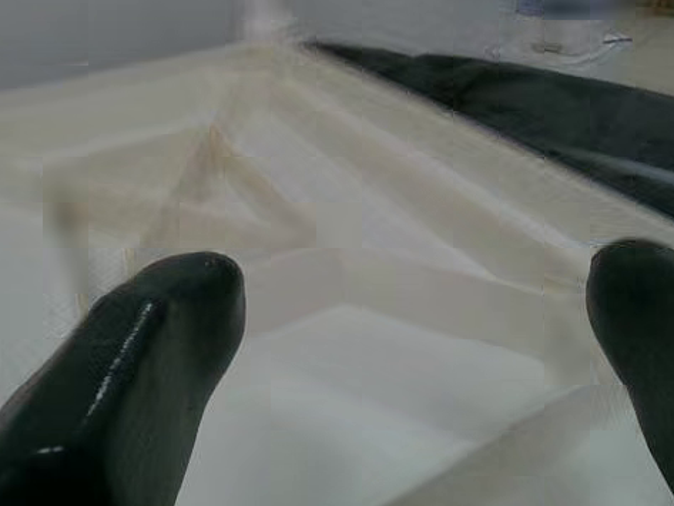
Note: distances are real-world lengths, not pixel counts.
Query: What is the Euclidean distance between the spot at (x=227, y=300) and the spot at (x=654, y=146)? Reply in plain English.
Result: Just about 354 mm.
Query: Depth estimate for the spot at (x=227, y=300), please. Reply in plain English.
Result: About 98 mm from the camera.
Query: Say whether the spot at (x=211, y=327) sits closer to the lens than the spot at (x=654, y=146) does. Return a boolean.
Result: True
Query: From the camera, how far is the spot at (x=620, y=290)? Reply in plain English.
Result: I'd estimate 91 mm.
Query: Distance from the spot at (x=201, y=406) to the spot at (x=620, y=290)? Reply in plain English.
Result: I'd say 69 mm.
Query: How far is the spot at (x=661, y=462) from the spot at (x=211, y=327)? Reply in plain English.
Result: Somewhere around 68 mm.
